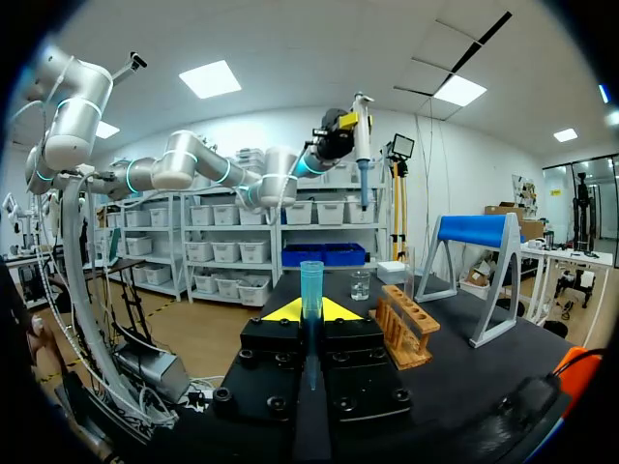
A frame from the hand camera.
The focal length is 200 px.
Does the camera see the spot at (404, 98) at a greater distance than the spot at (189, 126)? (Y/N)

N.

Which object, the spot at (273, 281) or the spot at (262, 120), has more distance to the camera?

spot at (262, 120)

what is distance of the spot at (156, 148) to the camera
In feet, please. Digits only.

8.4

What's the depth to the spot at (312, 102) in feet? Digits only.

8.2

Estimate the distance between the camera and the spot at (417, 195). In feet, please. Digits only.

8.5

